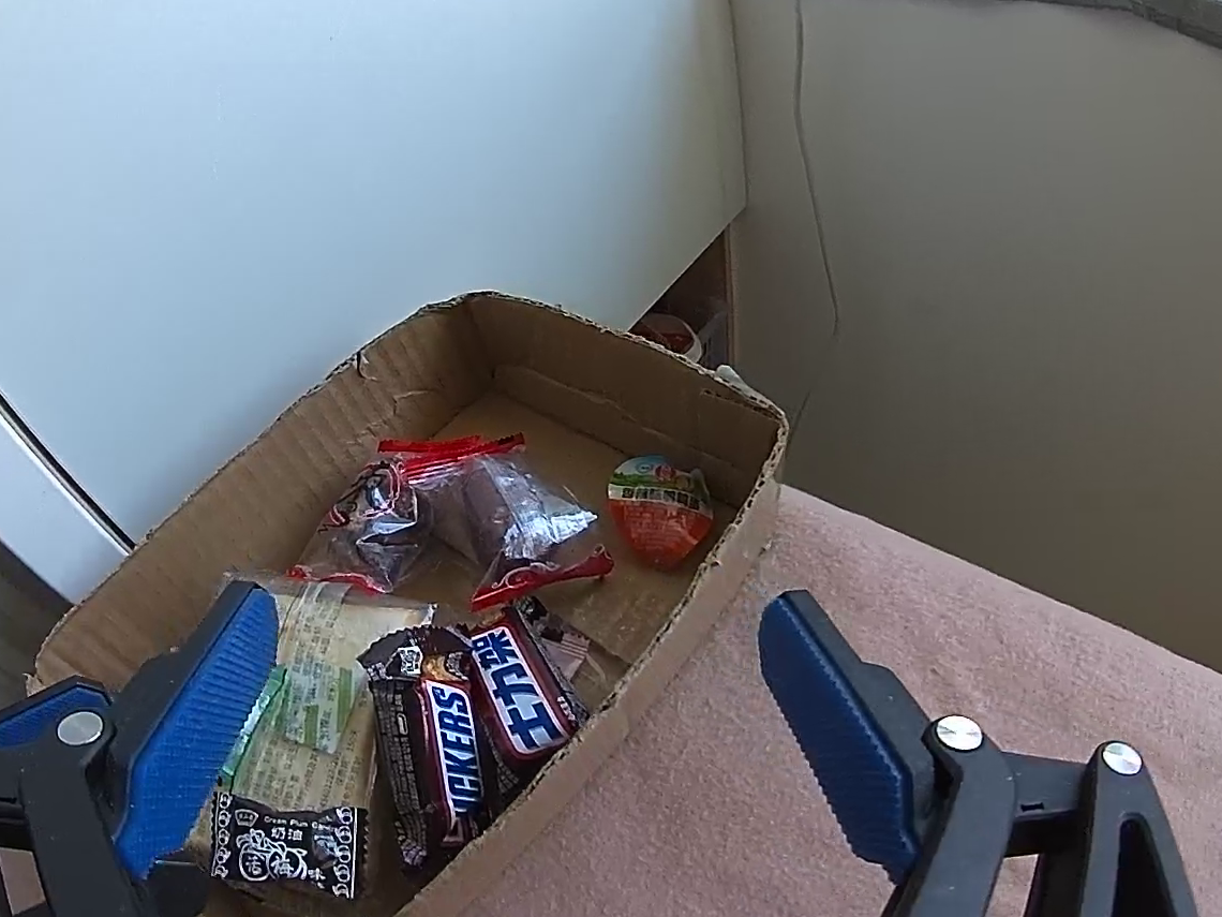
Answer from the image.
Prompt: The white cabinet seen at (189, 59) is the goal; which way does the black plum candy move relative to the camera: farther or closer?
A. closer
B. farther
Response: B

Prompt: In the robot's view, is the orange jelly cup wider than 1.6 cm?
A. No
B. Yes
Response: B

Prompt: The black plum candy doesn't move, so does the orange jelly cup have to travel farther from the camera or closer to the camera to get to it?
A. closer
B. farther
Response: A

